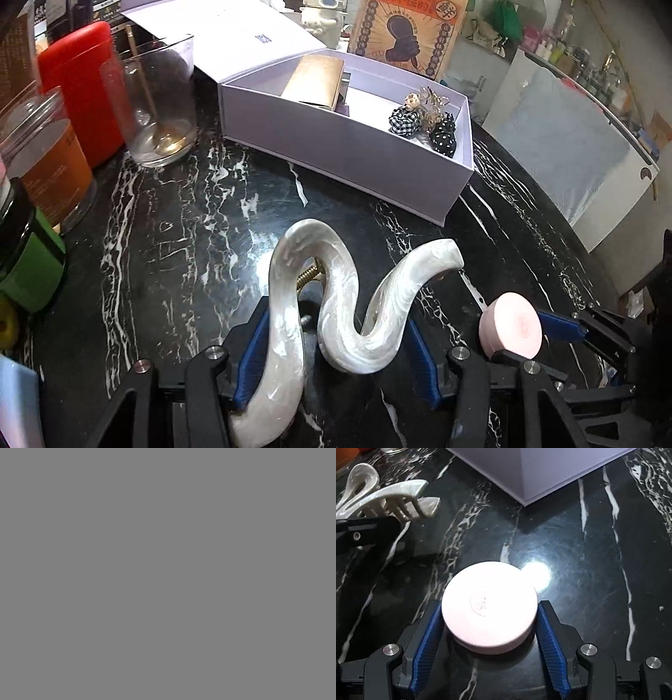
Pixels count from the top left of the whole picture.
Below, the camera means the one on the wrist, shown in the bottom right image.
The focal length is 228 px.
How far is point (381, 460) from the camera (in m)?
0.316
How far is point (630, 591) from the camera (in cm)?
12.5
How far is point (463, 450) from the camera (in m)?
0.242
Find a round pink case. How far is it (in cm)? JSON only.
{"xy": [489, 612], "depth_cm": 10.7}
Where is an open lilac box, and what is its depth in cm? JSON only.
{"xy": [569, 455], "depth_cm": 18.0}
